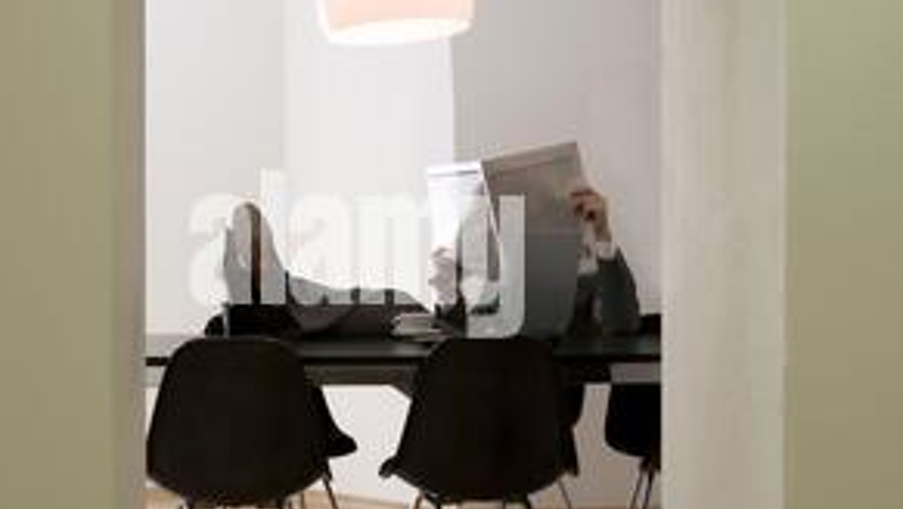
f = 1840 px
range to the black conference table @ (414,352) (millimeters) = 4388
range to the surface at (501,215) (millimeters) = 4645
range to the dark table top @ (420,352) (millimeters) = 4379
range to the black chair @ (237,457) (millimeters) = 4254
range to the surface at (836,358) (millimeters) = 2813
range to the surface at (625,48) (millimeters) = 6160
